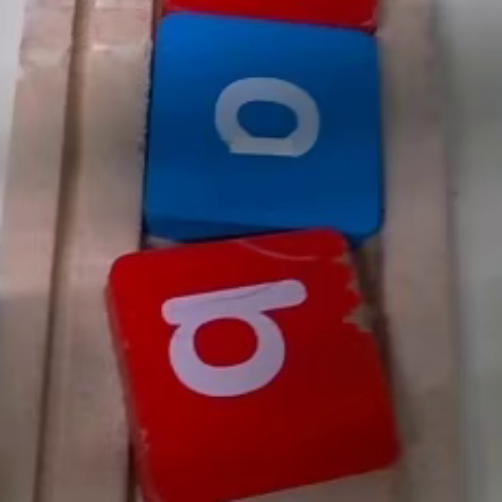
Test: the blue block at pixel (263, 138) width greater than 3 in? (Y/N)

N.

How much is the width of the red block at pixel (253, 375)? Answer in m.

0.031 m.

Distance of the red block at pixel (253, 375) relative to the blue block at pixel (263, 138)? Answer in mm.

34 mm.

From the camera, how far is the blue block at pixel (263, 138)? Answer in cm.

11.5 cm.

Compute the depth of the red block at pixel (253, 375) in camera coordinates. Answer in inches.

4.0 in.

